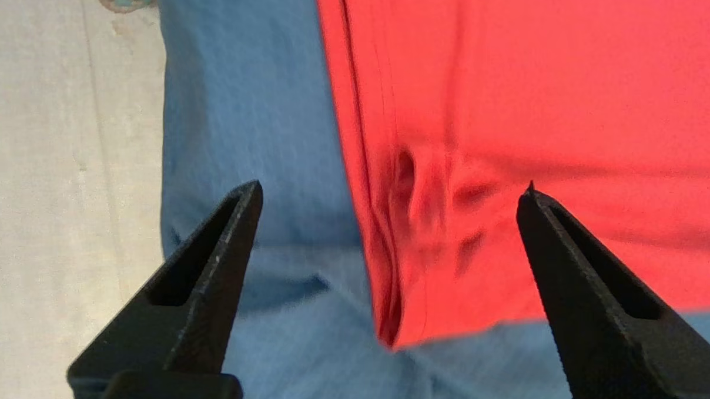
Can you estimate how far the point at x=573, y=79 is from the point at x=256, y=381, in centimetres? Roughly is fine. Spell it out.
twenty-six centimetres

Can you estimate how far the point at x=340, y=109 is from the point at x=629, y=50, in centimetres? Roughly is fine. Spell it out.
eighteen centimetres

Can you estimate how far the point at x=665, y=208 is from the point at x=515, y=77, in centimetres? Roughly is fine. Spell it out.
thirteen centimetres

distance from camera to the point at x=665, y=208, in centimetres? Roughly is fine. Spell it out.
twenty-four centimetres

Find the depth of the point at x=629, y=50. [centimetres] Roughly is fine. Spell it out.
twenty-three centimetres

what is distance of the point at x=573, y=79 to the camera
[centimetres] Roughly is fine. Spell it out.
twenty-three centimetres

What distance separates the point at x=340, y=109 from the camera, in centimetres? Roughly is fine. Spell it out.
twenty-one centimetres

